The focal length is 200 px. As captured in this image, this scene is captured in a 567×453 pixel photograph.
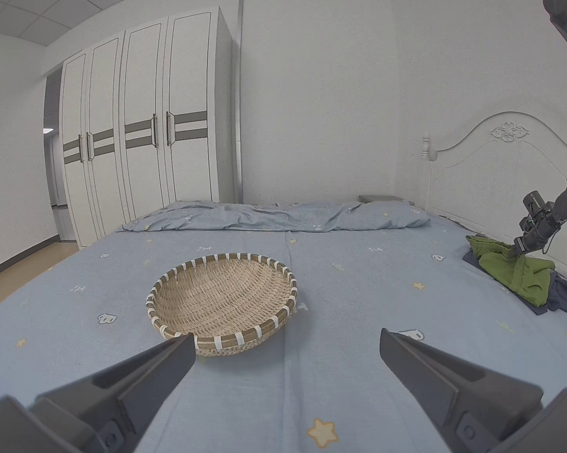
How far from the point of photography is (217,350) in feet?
0.74

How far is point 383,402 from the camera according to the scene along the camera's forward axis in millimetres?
195

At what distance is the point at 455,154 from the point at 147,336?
165.0cm

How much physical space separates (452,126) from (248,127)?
1.61 m

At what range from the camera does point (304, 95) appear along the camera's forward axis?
1682 mm

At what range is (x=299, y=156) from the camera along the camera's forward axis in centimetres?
183.7

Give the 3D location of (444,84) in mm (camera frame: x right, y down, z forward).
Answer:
(1098, -997, 999)

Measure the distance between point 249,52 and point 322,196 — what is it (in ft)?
5.06

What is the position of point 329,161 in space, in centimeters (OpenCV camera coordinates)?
(42.9, -61.3, 185.0)

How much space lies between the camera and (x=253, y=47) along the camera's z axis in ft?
5.01

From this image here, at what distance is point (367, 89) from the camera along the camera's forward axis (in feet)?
5.43

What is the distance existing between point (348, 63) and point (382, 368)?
88.74 inches

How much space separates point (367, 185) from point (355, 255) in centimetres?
148.7

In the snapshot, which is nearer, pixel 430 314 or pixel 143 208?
pixel 430 314

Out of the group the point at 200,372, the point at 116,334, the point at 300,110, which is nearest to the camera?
the point at 200,372

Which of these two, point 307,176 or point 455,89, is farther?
point 307,176

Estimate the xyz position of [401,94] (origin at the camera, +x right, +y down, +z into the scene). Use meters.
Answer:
(1.121, -1.278, 1.591)

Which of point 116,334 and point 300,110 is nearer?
point 116,334

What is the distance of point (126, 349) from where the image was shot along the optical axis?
269 millimetres

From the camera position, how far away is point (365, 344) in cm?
30.0

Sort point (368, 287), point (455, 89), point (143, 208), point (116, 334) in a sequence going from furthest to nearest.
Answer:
point (143, 208) → point (455, 89) → point (368, 287) → point (116, 334)

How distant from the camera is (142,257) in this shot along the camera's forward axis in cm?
63.4

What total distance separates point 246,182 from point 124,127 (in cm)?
113.5
